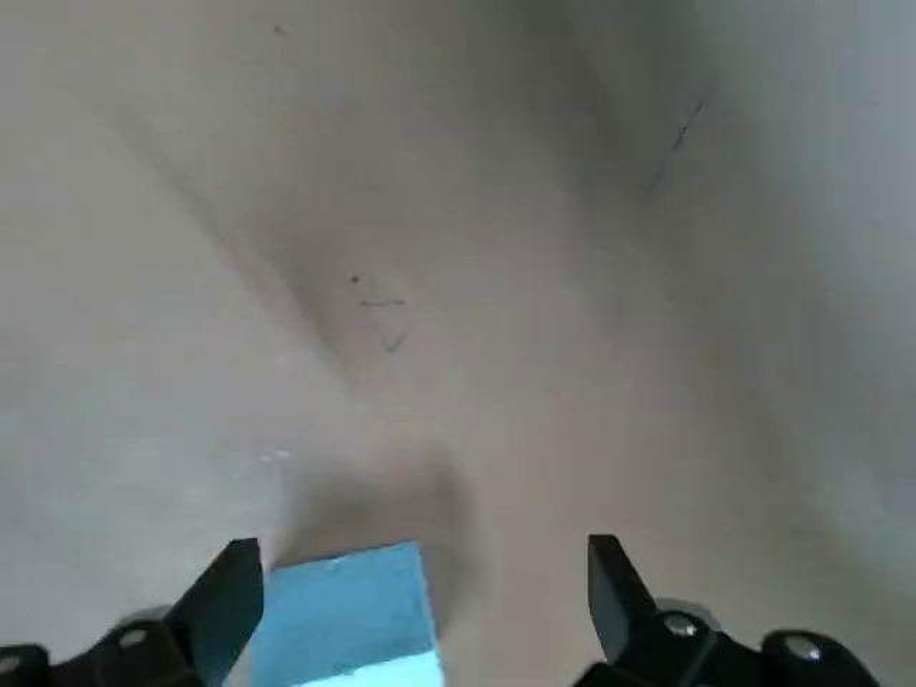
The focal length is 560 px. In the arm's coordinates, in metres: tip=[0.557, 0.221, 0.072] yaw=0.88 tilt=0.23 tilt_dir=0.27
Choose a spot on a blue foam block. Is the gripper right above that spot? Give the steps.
Blue foam block: pixel (345, 614)
Going straight down, the gripper lands at: (406, 442)
Offset right in the picture ≈ -0.026 m
Offset up in the picture ≈ -0.049 m
Picture right, in the arm's axes = (cos(yaw), sin(yaw)) = (cos(0.88), sin(0.88)) = (0.637, 0.771)
Picture up, in the arm's axes = (-sin(yaw), cos(yaw)) = (-0.771, 0.637)
Move = offset right * picture right + offset up * picture up = -0.026 * (0.637, 0.771) + (-0.049) * (-0.771, 0.637) = (0.021, -0.051) m
Target = tip + move = (0.557, 0.221) + (0.021, -0.051) = (0.578, 0.170) m
Length of the move = sqrt(0.021^2 + (-0.051)^2) = 0.055 m
Lined up (within 0.02 m)? 0.055 >= 0.02, so no
